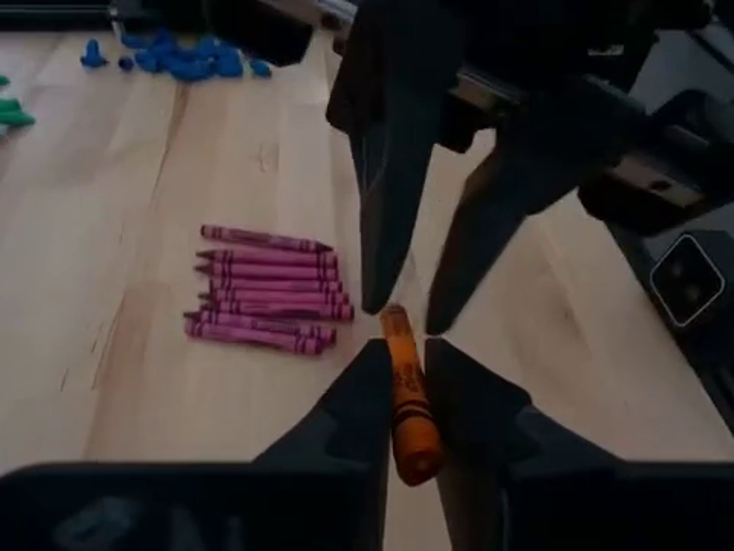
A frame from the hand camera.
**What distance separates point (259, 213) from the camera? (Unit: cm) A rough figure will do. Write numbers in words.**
thirty-six centimetres

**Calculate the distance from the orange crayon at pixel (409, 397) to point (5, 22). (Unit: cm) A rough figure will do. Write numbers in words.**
sixty-seven centimetres

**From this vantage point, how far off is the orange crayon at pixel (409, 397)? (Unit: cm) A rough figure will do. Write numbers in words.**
nine centimetres

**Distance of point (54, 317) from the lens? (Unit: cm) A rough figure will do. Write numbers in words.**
twenty-nine centimetres

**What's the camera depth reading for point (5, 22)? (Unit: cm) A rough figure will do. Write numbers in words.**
fifty-four centimetres

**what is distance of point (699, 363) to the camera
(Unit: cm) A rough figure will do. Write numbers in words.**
twenty-nine centimetres

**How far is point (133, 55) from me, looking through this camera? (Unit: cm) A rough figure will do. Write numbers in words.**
fifty-one centimetres

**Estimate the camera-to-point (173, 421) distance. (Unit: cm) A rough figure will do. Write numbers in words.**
twenty-six centimetres

